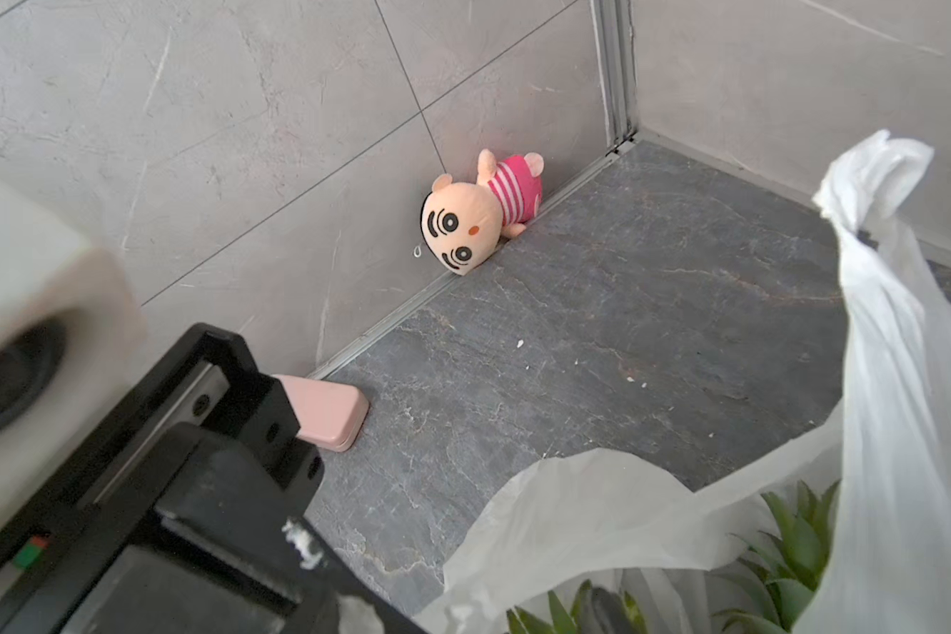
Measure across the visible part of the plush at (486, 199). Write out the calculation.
Actual size: about 19.0 cm
Endpoints: (427, 244), (542, 158)
Size in the image = sqrt((542 - 427)^2 + (244 - 158)^2) = 144 px
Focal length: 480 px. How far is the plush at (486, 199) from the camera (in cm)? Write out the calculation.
Depth = focal length * actual size / size in the image = 480 * 19.0 / 144 = 63.3 cm
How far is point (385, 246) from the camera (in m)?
0.665
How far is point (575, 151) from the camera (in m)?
0.729
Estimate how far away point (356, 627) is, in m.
0.102
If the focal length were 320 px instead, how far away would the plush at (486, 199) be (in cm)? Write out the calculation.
Depth = focal length * actual size / size in the image = 320 * 19.0 / 144 = 42.2 cm
